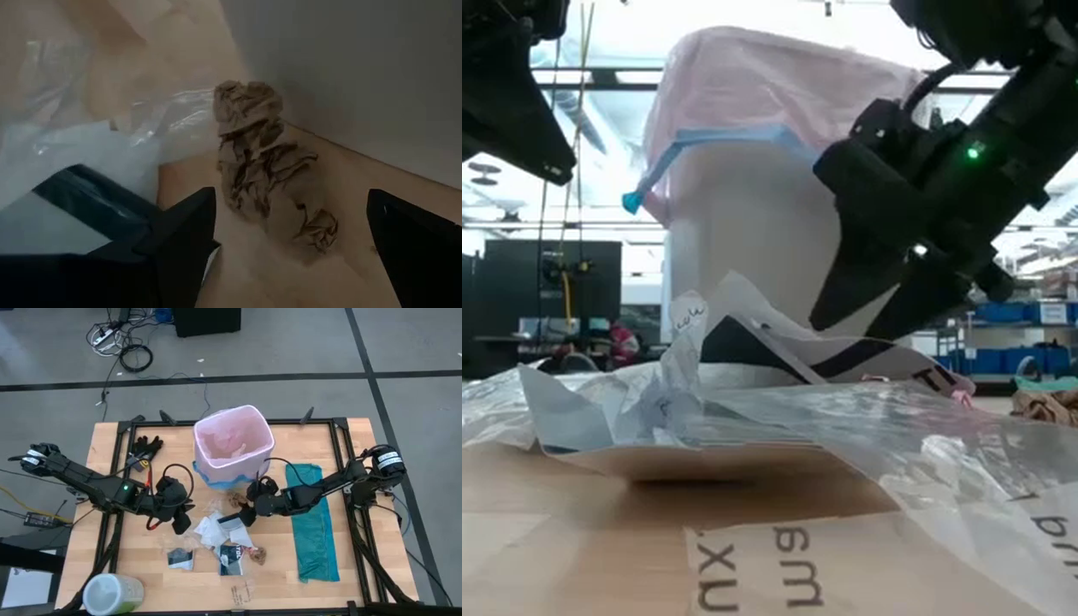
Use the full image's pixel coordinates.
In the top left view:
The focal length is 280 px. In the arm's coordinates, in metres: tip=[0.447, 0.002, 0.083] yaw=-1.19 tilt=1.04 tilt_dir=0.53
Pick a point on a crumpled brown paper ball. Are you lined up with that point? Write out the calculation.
Crumpled brown paper ball: at (264, 161)
Spot straight below the gripper: (309, 251)
Gap right in the image ~ -0.015 m
Gap up in the image ~ 0.034 m
Image right, in the arm's axes = (cos(yaw), sin(yaw)) = (cos(-1.19), sin(-1.19)) = (0.372, -0.928)
Image up, in the arm's axes = (-sin(yaw), cos(yaw)) = (0.928, 0.372)
Move = gap right * image right + gap up * image up = -0.015 * (0.372, -0.928) + 0.034 * (0.928, 0.372) = (0.026, 0.027) m
Goal = tip + move = (0.447, 0.002) + (0.026, 0.027) = (0.473, 0.029) m
Distance to move = sqrt(0.026**2 + 0.027**2) = 0.037 m
Lined up (within 0.02 m)? 0.037 >= 0.02, so no
